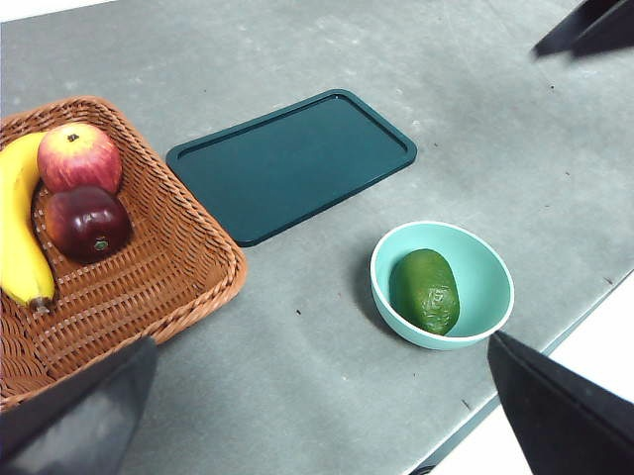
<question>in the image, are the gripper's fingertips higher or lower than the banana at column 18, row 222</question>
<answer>In the image, the gripper's fingertips appear lower than the banana at column 18, row 222.</answer>
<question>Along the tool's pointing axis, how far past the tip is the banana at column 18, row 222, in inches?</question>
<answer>Along the gripper's pointing direction, the banana at column 18, row 222 lies ahead of the fingertips by 9.9 in.</answer>
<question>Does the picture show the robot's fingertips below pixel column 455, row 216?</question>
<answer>Yes.</answer>
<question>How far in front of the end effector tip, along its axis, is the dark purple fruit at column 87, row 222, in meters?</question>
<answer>The fingertips would draw level with the dark purple fruit at column 87, row 222 after a forward move of 0.243 m.</answer>
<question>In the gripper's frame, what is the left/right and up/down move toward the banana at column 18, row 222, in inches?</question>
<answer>To center the banana at column 18, row 222 on the tool axis, the gripper moves 10.1 in left and 1.9 in down.</answer>
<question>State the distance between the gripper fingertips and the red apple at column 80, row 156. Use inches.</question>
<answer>The red apple at column 80, row 156 lies roughly 14.2 in from the fingertips.</answer>
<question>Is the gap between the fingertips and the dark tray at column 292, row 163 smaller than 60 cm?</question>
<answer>Yes</answer>
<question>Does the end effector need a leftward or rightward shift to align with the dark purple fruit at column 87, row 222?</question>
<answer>To bring the tool in line with the dark purple fruit at column 87, row 222, nudge it left.</answer>
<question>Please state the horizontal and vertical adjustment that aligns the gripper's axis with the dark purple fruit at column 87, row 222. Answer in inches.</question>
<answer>In the gripper's own frame, pointing the fingers straight at the dark purple fruit at column 87, row 222 calls for a shift of 7.6 in left and 1.8 in down.</answer>
